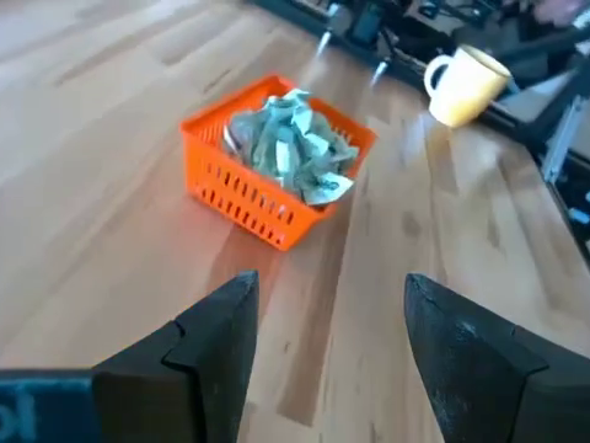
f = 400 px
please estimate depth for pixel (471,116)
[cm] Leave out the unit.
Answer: 61.6
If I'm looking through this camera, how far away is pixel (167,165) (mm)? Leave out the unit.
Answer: 313
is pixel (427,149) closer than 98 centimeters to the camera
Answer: Yes
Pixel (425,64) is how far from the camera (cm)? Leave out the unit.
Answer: 72.8
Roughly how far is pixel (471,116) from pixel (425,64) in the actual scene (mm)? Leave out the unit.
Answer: 171
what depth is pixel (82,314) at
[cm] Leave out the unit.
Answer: 21.0
